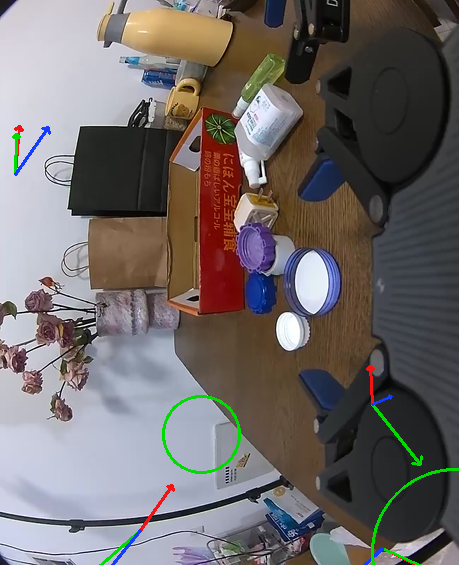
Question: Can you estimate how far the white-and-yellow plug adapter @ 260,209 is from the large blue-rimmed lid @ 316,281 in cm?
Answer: Roughly 11.0 cm

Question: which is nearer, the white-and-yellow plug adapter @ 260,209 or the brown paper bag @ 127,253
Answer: The white-and-yellow plug adapter

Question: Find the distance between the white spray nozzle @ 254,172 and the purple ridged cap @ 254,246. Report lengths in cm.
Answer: Roughly 11.8 cm

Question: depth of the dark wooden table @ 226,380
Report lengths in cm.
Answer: Roughly 47.2 cm

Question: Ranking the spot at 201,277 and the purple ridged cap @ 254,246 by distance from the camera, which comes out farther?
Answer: The spot at 201,277

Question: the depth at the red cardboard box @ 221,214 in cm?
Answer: Roughly 37.8 cm

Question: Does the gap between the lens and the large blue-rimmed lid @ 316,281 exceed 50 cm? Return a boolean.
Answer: False

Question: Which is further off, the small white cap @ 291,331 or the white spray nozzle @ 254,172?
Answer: The white spray nozzle

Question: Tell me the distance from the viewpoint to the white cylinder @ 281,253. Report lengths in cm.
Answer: Roughly 28.2 cm

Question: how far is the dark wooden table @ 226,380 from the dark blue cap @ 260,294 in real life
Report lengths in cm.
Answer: Roughly 22.7 cm

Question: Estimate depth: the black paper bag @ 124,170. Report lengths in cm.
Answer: Roughly 64.5 cm

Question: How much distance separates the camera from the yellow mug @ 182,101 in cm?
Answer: Roughly 60.5 cm

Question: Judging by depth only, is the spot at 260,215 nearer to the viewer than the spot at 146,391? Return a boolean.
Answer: True

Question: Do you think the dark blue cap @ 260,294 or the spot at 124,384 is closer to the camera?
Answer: The dark blue cap @ 260,294

